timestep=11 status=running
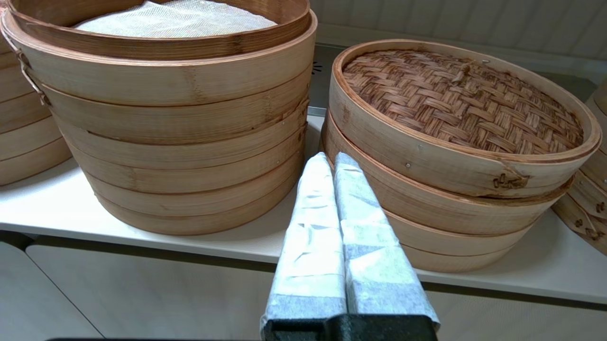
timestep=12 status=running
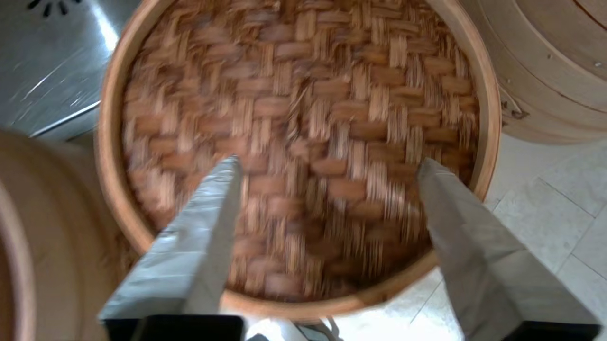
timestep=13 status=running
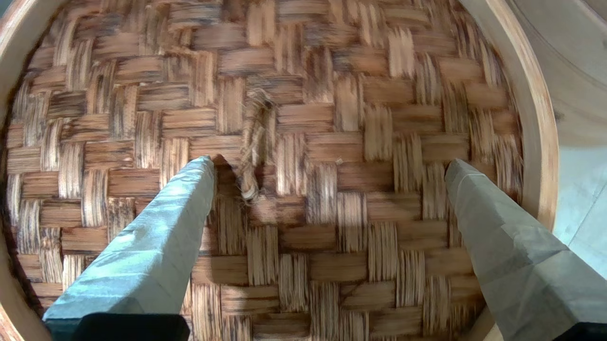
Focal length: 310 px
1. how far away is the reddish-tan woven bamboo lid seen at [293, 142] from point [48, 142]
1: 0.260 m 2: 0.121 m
2
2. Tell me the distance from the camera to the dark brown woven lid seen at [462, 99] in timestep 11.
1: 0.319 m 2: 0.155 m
1
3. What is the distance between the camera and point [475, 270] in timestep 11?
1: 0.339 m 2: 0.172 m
1
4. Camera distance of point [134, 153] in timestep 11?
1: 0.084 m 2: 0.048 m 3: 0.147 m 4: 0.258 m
4
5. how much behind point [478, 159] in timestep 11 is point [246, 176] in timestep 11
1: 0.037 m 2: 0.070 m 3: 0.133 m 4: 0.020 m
2
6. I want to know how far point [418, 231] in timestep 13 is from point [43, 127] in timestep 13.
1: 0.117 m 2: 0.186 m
2
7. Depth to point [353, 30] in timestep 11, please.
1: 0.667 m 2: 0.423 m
1
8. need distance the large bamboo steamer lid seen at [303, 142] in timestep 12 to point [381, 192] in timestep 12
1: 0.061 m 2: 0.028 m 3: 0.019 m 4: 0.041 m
1
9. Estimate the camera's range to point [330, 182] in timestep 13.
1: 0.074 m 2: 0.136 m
2
